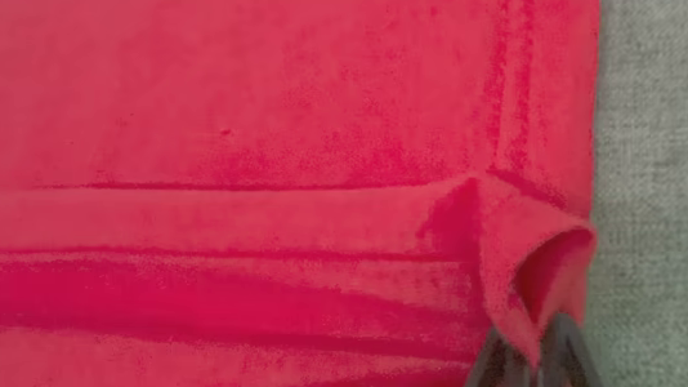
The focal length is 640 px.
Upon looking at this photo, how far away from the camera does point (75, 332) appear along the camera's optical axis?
5.41 inches

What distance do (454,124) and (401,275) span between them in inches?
1.19

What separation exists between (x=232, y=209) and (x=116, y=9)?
2.96 inches

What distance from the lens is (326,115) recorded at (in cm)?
12.9

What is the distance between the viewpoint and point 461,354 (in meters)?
0.10

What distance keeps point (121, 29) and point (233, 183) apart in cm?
5.8

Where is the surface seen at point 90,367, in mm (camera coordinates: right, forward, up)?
(-45, 132, -32)

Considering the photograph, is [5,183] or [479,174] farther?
[5,183]

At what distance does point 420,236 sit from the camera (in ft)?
0.34

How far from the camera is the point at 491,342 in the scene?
0.290 ft

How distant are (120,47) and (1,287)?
0.190ft

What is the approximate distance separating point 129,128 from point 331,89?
47 mm

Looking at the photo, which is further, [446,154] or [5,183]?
[5,183]

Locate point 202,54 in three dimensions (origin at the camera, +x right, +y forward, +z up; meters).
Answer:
(-0.029, 0.152, 0.030)

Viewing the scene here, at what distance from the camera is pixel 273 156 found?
0.13 m

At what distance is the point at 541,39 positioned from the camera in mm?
113

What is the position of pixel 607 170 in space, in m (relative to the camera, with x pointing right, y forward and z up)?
(0.045, 0.104, 0.004)

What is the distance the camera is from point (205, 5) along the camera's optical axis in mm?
158

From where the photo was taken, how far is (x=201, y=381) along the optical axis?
0.12 meters

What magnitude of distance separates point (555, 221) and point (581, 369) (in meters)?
0.03
